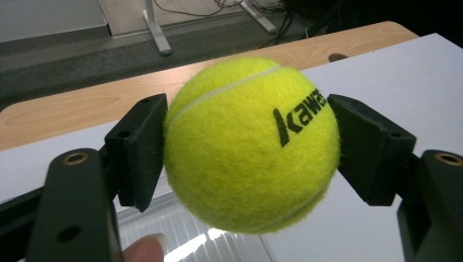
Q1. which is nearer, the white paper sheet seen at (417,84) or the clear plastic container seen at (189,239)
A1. the clear plastic container

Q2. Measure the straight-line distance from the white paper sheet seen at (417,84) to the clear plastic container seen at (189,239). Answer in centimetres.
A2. 43.6 cm

